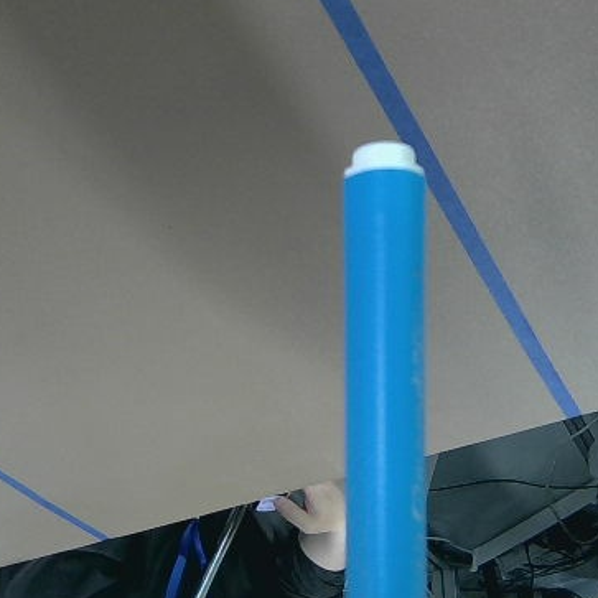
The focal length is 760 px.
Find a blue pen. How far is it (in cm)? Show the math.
Position in the image: (384, 424)
Edge pixels: (346, 446), (424, 446)
Span in pixels = 424 - 346 = 78 px
Physical span ≈ 1.2 cm
Depth = focal length · physical span / span in pixels = 760 · 1.2 / 78 = 11.7 cm
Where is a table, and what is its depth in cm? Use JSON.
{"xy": [89, 290], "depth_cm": 42.3}
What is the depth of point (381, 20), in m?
0.30
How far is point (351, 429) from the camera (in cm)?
12.0
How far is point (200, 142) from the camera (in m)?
0.34
